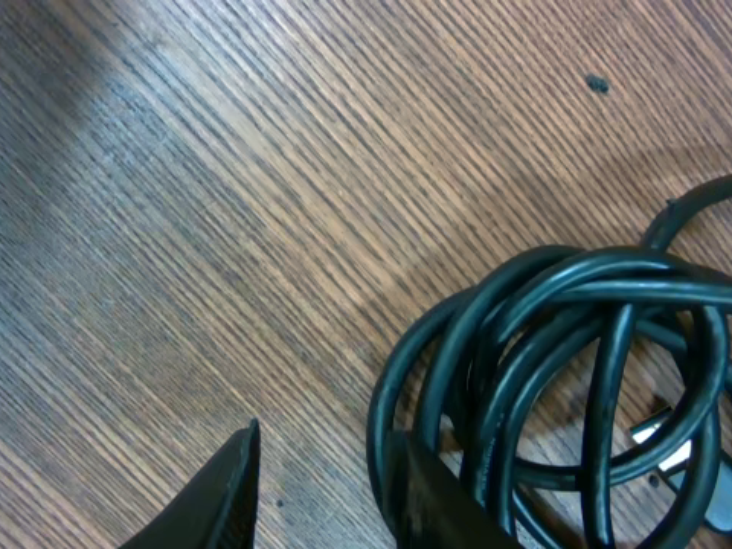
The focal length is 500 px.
Pixel 662,385 sits five inches from the camera.
Pixel 287,395 sits five inches from the camera.
Pixel 516,249 sits five inches from the camera.
Pixel 112,205 sits four inches from the camera.
Pixel 632,235 sits five inches from the camera.
Pixel 638,51 sits five inches from the camera.
